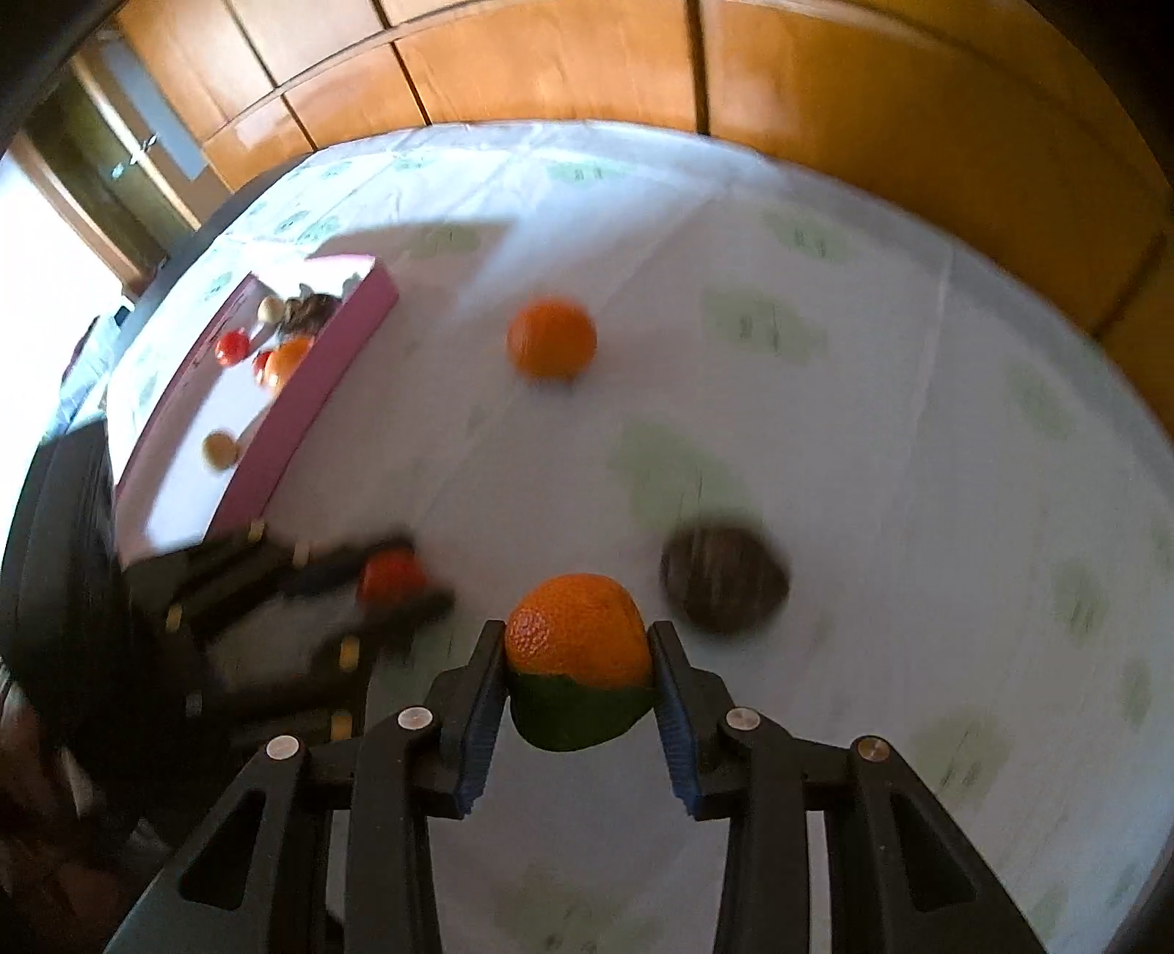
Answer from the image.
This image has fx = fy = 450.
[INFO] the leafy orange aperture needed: 33 mm
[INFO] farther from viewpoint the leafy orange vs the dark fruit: the dark fruit
